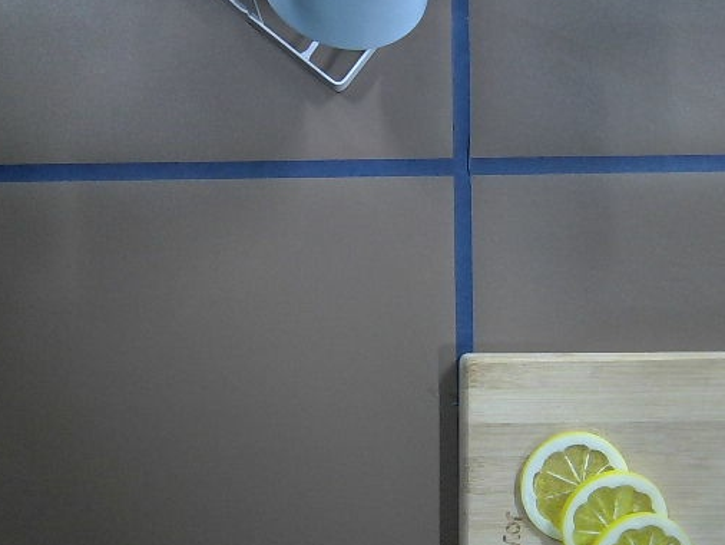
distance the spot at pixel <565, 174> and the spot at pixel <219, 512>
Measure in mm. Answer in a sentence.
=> The distance of the spot at pixel <565, 174> from the spot at pixel <219, 512> is about 273 mm.
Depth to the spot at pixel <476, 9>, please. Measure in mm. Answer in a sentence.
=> The picture puts the spot at pixel <476, 9> at a depth of 379 mm.
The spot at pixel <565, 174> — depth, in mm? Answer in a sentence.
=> Relative to the camera, the spot at pixel <565, 174> sits at a depth of 380 mm.
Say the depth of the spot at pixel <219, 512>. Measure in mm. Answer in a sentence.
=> The depth of the spot at pixel <219, 512> is 373 mm.
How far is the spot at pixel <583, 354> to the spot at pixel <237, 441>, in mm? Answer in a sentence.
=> Measured in 3D, the distance from the spot at pixel <583, 354> to the spot at pixel <237, 441> is 198 mm.
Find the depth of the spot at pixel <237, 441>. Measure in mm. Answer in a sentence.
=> The estimated depth of the spot at pixel <237, 441> from the camera is 374 mm.
